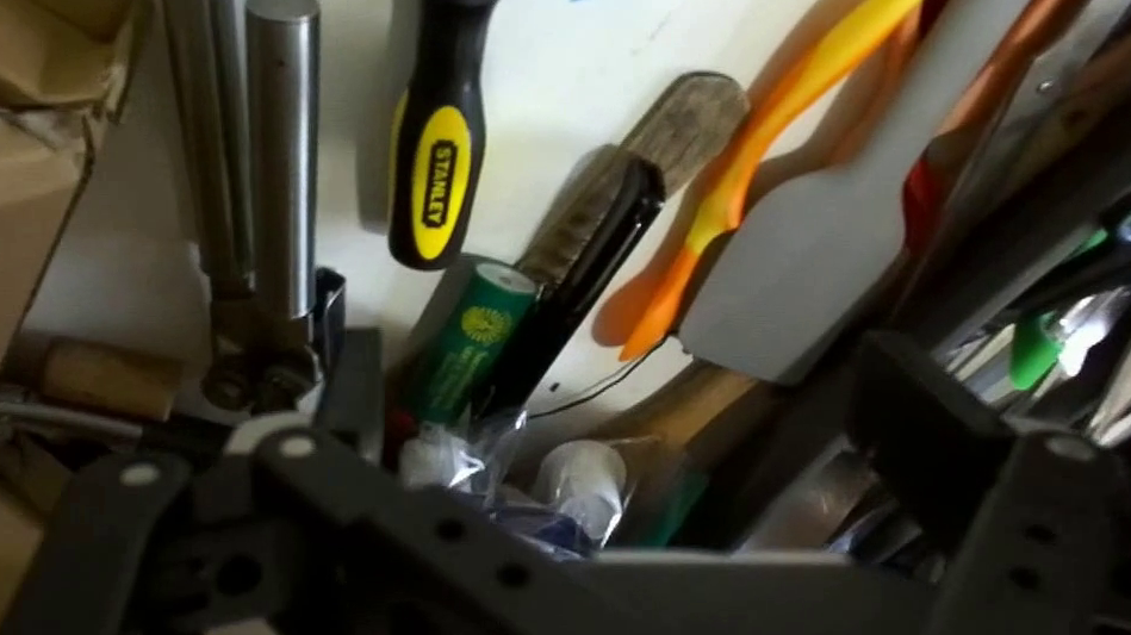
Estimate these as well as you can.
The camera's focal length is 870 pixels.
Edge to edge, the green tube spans 22 millimetres.
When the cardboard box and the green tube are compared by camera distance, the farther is the green tube.
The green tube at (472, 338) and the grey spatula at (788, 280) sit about 106 millimetres from each other.
